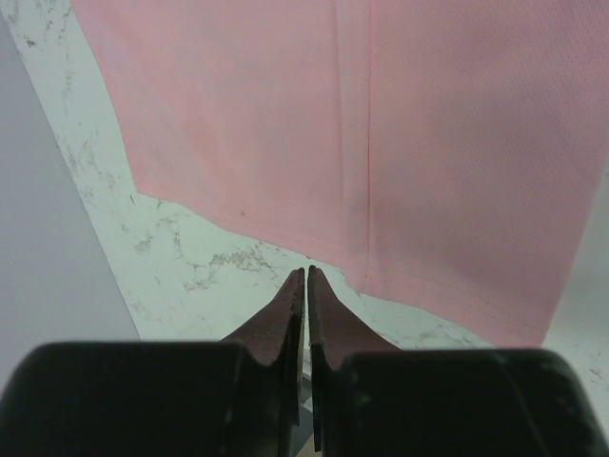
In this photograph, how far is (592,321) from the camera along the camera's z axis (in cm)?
15.1

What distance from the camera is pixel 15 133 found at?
45.2 centimetres

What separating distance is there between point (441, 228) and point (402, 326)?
0.243ft

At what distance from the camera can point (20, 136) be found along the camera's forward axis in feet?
1.499

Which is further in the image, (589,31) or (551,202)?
(551,202)

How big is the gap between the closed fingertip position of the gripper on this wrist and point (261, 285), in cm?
16.4

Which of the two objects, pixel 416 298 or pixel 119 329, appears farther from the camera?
pixel 119 329

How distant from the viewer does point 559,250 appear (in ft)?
0.485

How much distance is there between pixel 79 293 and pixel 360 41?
0.557 m

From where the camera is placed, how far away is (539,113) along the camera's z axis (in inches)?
5.24

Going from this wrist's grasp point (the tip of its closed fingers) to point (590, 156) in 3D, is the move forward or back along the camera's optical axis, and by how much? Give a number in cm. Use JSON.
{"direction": "back", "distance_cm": 2.1}

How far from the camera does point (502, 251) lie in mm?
163

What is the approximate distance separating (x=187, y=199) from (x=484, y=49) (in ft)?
0.845

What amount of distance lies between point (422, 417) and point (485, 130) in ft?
0.467

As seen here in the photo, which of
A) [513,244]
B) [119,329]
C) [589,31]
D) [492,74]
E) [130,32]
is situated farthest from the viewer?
[119,329]

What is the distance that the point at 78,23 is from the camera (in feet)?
1.045

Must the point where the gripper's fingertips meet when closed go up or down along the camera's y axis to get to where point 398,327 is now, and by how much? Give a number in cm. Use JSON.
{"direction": "down", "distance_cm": 4.1}

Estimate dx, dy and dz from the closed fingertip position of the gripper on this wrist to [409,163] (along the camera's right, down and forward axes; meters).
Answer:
(0.048, -0.050, 0.025)

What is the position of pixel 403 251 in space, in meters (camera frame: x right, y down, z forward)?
(0.049, 0.011, 0.196)

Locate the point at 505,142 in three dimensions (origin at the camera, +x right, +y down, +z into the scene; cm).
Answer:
(7.6, -3.4, 14.4)

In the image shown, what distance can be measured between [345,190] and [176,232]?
22.3 cm

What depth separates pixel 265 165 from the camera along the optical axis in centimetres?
24.0

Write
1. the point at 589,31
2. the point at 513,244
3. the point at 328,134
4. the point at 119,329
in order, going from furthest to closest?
the point at 119,329 > the point at 328,134 > the point at 513,244 > the point at 589,31

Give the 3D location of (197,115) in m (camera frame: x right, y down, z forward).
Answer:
(-0.080, -0.081, 0.264)

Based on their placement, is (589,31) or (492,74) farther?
(492,74)

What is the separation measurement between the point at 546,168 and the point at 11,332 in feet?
2.023

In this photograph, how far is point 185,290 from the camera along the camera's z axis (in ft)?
1.362
